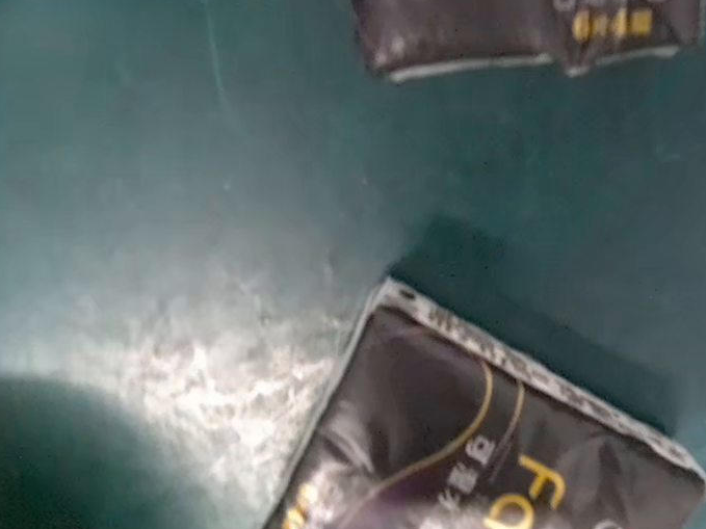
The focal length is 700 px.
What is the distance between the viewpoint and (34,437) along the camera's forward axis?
0.14m

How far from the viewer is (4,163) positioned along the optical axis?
0.13m

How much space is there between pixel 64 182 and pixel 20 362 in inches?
1.35

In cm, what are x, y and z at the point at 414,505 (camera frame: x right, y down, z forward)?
(1.1, 3.8, 11.2)

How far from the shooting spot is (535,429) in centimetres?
11.1

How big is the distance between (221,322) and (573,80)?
73mm

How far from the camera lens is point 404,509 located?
11.3 cm

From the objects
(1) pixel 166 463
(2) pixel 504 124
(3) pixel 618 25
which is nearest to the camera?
(3) pixel 618 25

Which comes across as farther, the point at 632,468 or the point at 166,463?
the point at 166,463

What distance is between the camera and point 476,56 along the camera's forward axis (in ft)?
0.32

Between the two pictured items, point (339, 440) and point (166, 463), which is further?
point (166, 463)

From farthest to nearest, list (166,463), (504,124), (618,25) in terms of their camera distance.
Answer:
(166,463) > (504,124) > (618,25)

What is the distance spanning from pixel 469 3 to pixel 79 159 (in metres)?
0.07

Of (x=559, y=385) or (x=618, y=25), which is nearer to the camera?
(x=618, y=25)

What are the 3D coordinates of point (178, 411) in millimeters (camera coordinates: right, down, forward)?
(-33, 27, 136)

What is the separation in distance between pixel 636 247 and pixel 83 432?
109mm

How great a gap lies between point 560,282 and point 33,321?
0.10 meters

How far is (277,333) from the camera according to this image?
0.429 feet

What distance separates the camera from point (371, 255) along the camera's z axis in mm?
126

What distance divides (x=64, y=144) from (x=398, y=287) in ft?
0.20

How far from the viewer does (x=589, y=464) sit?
0.366ft

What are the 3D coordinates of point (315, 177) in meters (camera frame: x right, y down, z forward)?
(-0.006, -0.013, 0.124)

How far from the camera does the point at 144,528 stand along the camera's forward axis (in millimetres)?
143
